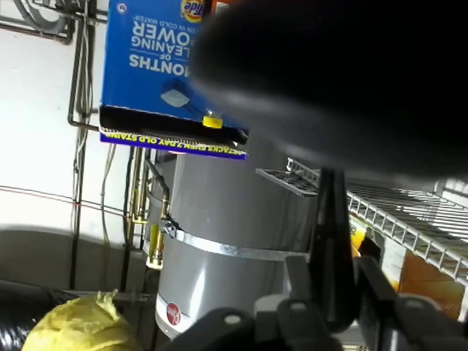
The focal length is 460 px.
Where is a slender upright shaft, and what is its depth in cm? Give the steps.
Location: (334, 238)
Opposite edges: (310, 252), (351, 247)
Size in the image = √((351 − 310)² + (252 − 247)²) = 41 px
True size ≈ 1.5 cm
Depth = focal length × true size ÷ size in the image = 460 × 1.5 ÷ 41 = 16.8 cm
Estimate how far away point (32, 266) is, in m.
2.480
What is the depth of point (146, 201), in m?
2.395
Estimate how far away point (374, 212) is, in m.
0.640
